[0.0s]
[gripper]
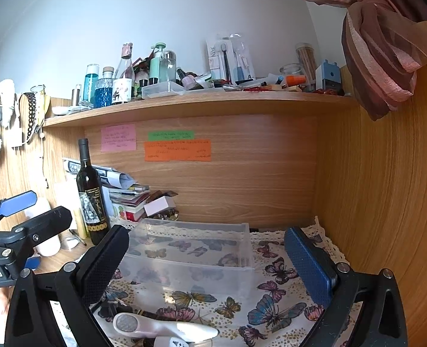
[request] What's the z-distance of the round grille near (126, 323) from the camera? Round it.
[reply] approx. 17 cm
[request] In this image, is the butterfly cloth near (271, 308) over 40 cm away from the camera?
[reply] no
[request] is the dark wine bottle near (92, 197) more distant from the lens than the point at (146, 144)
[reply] no
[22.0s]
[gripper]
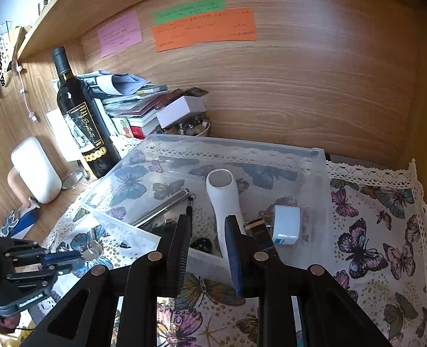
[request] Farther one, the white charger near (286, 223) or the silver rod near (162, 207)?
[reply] the silver rod
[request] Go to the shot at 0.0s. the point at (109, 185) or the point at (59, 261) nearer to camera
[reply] the point at (59, 261)
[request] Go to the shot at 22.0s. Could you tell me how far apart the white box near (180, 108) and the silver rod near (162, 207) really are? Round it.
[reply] approx. 18 cm
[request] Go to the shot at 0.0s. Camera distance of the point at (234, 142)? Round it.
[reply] approx. 52 cm
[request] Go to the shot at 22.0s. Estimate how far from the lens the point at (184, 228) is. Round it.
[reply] approx. 10 cm
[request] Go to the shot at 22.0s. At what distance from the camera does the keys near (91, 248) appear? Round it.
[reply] approx. 21 cm
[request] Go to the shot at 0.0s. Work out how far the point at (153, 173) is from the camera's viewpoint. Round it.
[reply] approx. 56 cm
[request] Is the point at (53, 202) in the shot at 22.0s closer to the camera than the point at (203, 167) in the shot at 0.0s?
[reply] yes
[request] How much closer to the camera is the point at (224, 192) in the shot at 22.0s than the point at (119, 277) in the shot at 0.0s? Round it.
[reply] 9 cm
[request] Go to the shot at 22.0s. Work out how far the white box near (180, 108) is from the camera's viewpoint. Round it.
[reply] approx. 31 cm
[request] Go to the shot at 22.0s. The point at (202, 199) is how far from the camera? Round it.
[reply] approx. 26 cm
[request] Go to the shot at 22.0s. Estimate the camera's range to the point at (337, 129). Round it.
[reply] approx. 29 cm
